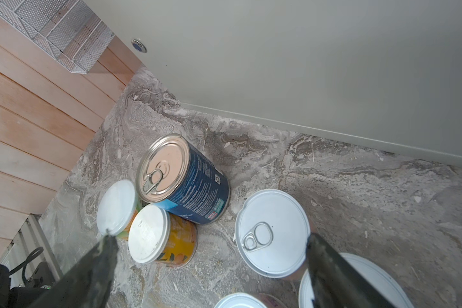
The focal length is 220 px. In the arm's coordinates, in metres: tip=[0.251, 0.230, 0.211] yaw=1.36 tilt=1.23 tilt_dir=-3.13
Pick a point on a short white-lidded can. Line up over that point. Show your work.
Short white-lidded can: pixel (272, 225)
Spot straight below the gripper: (291, 277)
Offset right in the image ≈ -0.009 m
Offset up in the image ≈ 0.041 m
Image right, in the arm's axes = (cos(yaw), sin(yaw)) = (cos(1.36), sin(1.36)) = (0.209, 0.978)
Image up, in the arm's axes = (-sin(yaw), cos(yaw)) = (-0.978, 0.209)
Move = offset right × image right + offset up × image up = -0.009 × (0.209, 0.978) + 0.041 × (-0.978, 0.209) = (-0.042, 0.000) m
Target = tip + move = (0.251, 0.230) + (-0.042, 0.000) = (0.209, 0.230) m
Length of the move = √((-0.042)² + 0.000²) = 0.042 m
Already lined up (within 0.02 m)? 0.042 ≥ 0.02, so no
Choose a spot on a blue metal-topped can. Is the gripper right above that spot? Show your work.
Blue metal-topped can: pixel (180, 180)
Spot straight below the gripper: (291, 277)
Offset right in the image ≈ -0.090 m
Offset up in the image ≈ 0.087 m
Image right, in the arm's axes = (cos(yaw), sin(yaw)) = (cos(1.36), sin(1.36)) = (0.209, 0.978)
Image up, in the arm's axes = (-sin(yaw), cos(yaw)) = (-0.978, 0.209)
Move = offset right × image right + offset up × image up = -0.090 × (0.209, 0.978) + 0.087 × (-0.978, 0.209) = (-0.104, -0.070) m
Target = tip + move = (0.251, 0.230) + (-0.104, -0.070) = (0.147, 0.160) m
Length of the move = √((-0.104)² + (-0.070)²) = 0.125 m
Lined up (within 0.02 m)? 0.125 ≥ 0.02, so no
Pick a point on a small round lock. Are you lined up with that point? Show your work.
Small round lock: pixel (137, 44)
Spot straight below the gripper: (291, 277)
Offset right in the image ≈ -0.134 m
Offset up in the image ≈ 0.282 m
Image right, in the arm's axes = (cos(yaw), sin(yaw)) = (cos(1.36), sin(1.36)) = (0.209, 0.978)
Image up, in the arm's axes = (-sin(yaw), cos(yaw)) = (-0.978, 0.209)
Move = offset right × image right + offset up × image up = -0.134 × (0.209, 0.978) + 0.282 × (-0.978, 0.209) = (-0.304, -0.072) m
Target = tip + move = (0.251, 0.230) + (-0.304, -0.072) = (-0.053, 0.158) m
Length of the move = √((-0.304)² + (-0.072)²) = 0.312 m
Lined up (within 0.02 m)? 0.312 ≥ 0.02, so no
